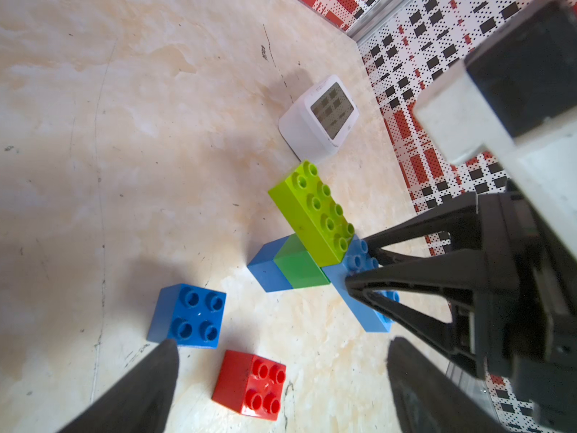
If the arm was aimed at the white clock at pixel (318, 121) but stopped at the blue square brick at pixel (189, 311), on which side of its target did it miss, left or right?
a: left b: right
a

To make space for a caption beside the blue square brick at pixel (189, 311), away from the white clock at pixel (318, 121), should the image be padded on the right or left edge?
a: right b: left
b

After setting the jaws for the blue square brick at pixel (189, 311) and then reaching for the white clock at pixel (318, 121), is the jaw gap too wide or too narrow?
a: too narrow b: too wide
a

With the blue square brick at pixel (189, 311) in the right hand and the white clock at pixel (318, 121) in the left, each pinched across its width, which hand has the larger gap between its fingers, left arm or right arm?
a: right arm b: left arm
b

